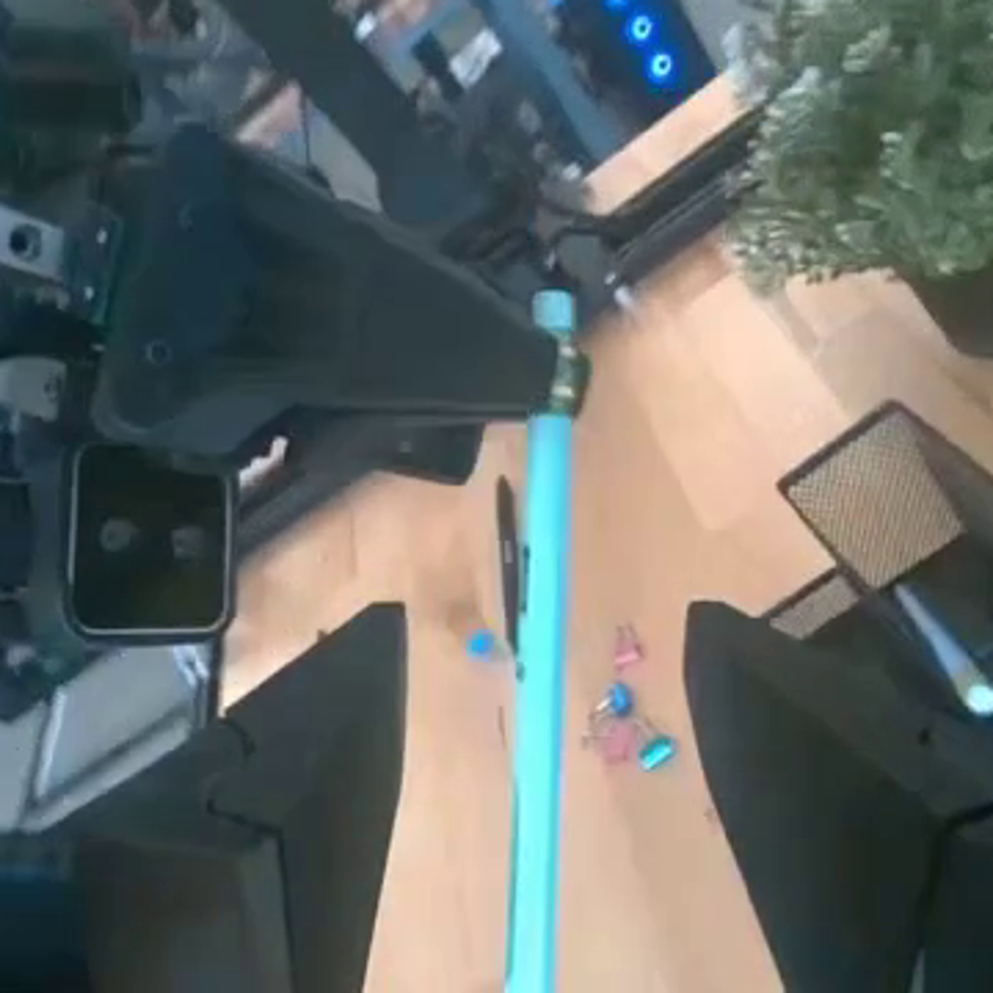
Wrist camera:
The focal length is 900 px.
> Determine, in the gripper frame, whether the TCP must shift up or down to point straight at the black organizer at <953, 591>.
down
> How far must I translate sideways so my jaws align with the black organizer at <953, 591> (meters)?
0.184 to the right
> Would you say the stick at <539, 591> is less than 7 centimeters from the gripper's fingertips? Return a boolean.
True
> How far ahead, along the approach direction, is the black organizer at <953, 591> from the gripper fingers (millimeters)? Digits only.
232
